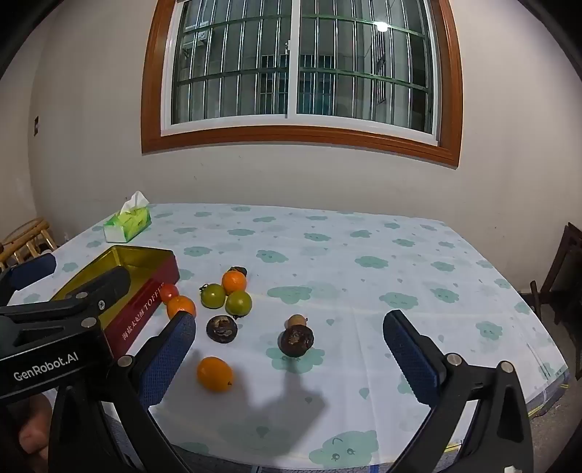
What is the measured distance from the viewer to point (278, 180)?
90.7cm

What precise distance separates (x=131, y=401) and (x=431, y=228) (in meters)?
0.800

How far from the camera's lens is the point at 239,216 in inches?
25.93

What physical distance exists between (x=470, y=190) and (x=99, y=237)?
150.3 centimetres

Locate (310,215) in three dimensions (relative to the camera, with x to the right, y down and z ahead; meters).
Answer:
(0.066, -0.097, 0.678)

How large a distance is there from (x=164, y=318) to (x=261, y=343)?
0.151m

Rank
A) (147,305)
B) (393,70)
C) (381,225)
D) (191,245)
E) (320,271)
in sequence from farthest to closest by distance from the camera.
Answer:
(393,70)
(381,225)
(191,245)
(320,271)
(147,305)

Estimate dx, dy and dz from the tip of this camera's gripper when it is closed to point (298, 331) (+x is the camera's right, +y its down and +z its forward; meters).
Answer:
(0.010, 0.062, 0.119)

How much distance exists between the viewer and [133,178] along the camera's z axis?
978 millimetres

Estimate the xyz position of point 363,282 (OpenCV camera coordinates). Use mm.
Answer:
(132, 63, 378)

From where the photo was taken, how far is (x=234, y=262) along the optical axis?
42.6 centimetres

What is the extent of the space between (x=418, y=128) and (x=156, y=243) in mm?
1242

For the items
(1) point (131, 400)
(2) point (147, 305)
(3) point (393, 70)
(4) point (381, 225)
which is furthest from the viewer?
(3) point (393, 70)

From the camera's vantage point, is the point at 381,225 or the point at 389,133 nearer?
the point at 381,225

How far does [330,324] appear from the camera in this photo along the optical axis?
0.293 meters

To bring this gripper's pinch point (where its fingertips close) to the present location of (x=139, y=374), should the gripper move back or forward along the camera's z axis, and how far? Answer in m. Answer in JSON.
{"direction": "back", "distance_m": 0.075}

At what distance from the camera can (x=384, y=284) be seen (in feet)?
1.223

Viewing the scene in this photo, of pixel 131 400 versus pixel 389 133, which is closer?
pixel 131 400

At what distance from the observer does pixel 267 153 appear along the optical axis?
86.6cm

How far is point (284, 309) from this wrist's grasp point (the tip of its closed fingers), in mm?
197

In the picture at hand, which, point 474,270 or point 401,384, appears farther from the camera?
point 474,270

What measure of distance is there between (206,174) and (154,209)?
314 mm

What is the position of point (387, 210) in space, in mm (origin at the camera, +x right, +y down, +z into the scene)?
(423, -160, 890)

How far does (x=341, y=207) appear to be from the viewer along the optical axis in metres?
0.917

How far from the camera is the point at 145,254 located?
1.205ft

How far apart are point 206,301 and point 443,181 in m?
1.020

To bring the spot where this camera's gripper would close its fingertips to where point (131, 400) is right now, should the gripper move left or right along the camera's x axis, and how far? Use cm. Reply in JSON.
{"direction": "left", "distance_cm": 4.8}
